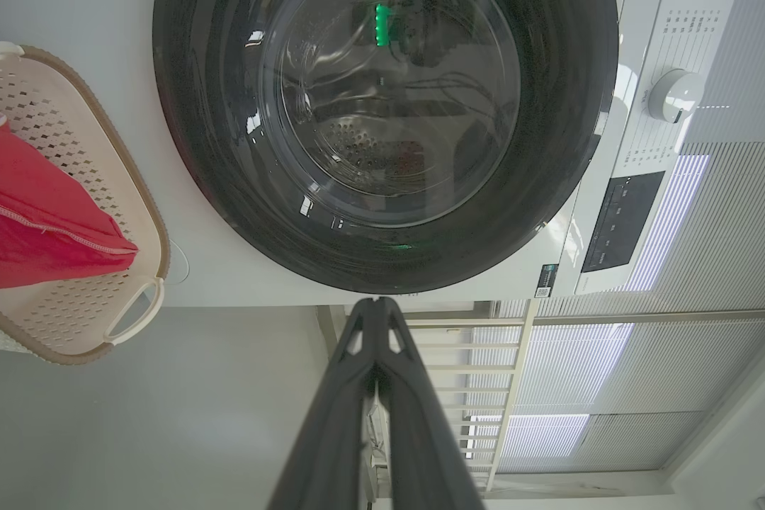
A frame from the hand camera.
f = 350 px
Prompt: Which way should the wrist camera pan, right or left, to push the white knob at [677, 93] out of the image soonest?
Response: left

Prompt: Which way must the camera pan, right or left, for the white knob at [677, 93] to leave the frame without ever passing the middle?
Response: left

